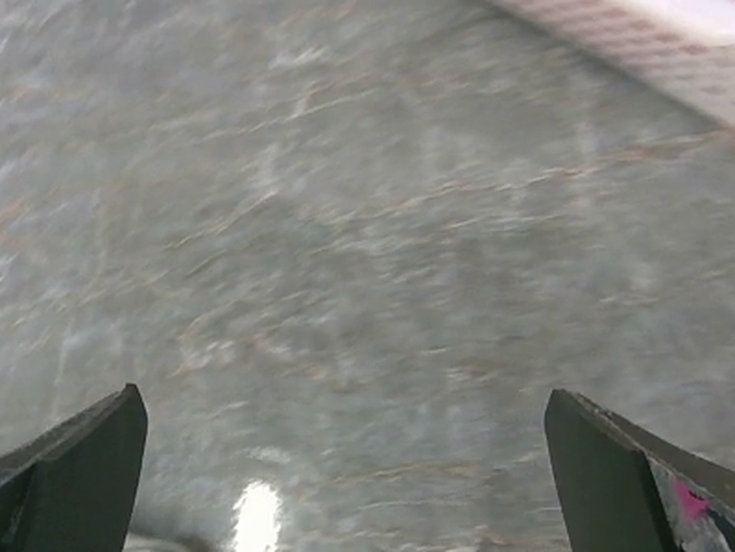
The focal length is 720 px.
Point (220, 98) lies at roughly 36.8 centimetres from the camera.
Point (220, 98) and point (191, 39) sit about 4.3 centimetres from each other.
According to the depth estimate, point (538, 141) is 32.7 centimetres from the camera.
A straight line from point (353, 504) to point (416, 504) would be 2.6 centimetres long.
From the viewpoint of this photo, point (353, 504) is 29.0 centimetres away.
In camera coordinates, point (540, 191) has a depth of 31.8 centimetres.
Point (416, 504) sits 28.5 centimetres from the camera.
